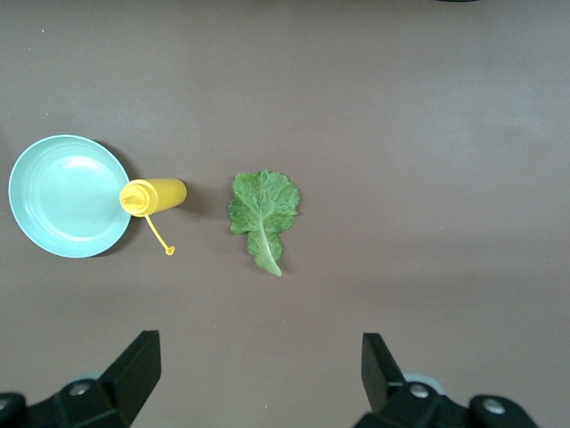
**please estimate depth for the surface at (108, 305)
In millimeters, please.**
603 mm.

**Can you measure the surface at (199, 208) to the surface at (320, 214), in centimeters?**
20.2 cm.

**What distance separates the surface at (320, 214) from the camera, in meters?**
0.579 m.

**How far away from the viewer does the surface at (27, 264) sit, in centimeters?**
59.3 cm.

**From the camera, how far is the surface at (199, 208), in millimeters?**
578 mm.

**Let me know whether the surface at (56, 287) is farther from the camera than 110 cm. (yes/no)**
No.

